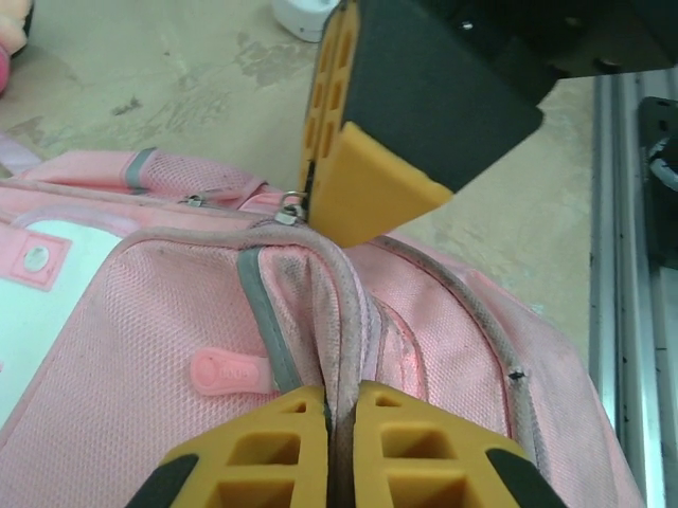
Q1. closest to cam between point [75, 69] and point [565, 215]? Tell me briefly.
A1. Comparing point [75, 69] with point [565, 215], the nearer to the camera is point [565, 215].

Q2. Report the depth value at point [45, 74]. Tell me briefly.
A2. Point [45, 74] lies at roughly 451 millimeters from the camera.

Q3. camera distance: point [620, 344] less than point [396, 39]? (yes/no)
A3. No

Q4. Which one's nearer, point [588, 268] or point [442, 142]? Tell me briefly.
A4. Between point [588, 268] and point [442, 142], the one that comes first in depth is point [442, 142].

Q5. How far does point [396, 39] sit from point [45, 74]? Tell me briefly.
A5. Point [45, 74] and point [396, 39] are 514 millimeters apart.

